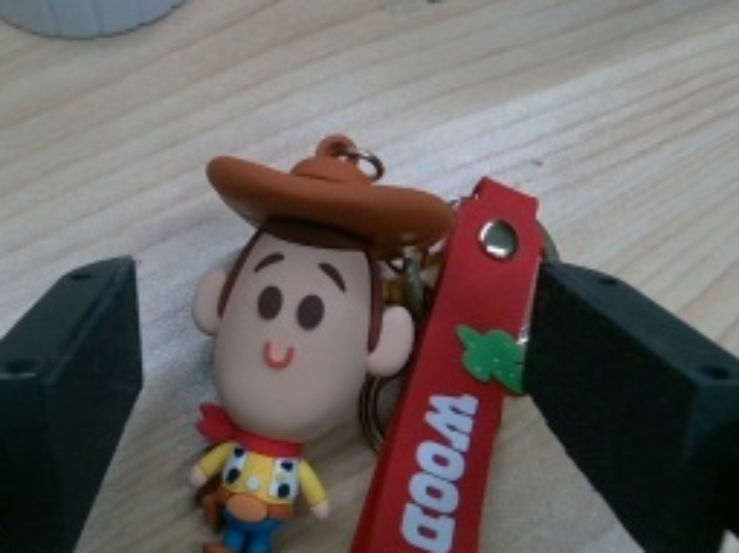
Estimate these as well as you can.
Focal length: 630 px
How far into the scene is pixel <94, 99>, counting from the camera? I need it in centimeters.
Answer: approx. 13.4 cm
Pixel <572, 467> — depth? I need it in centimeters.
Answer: approx. 11.6 cm
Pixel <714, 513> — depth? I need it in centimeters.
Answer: approx. 7.2 cm
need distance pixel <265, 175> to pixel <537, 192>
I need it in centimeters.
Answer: approx. 7.2 cm
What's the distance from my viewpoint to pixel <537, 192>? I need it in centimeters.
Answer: approx. 14.2 cm
